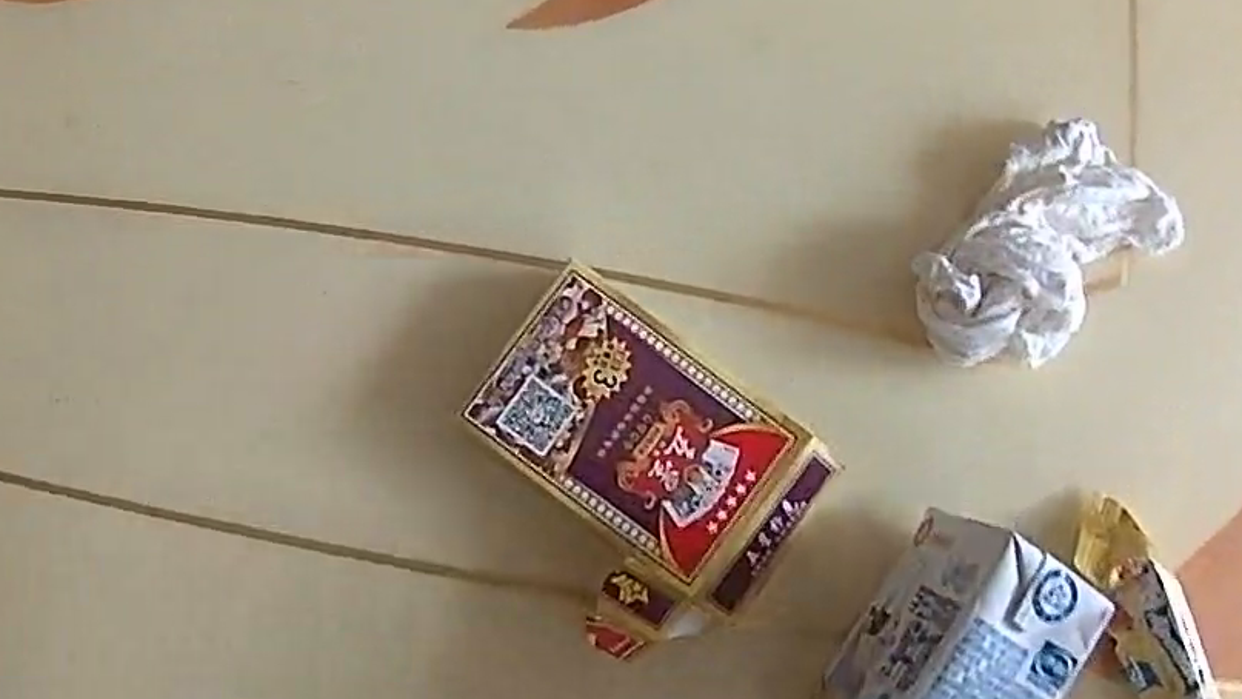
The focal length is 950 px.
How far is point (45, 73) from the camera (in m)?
0.27
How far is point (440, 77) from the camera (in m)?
0.28
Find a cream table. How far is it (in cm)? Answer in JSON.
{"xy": [128, 296], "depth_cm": 27.2}
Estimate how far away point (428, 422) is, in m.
0.28
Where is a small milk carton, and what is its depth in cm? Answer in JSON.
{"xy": [951, 681], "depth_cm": 22.7}
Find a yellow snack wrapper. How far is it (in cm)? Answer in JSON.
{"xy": [1159, 642], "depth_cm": 28.1}
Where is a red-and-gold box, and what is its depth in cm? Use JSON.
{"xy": [651, 450], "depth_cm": 26.5}
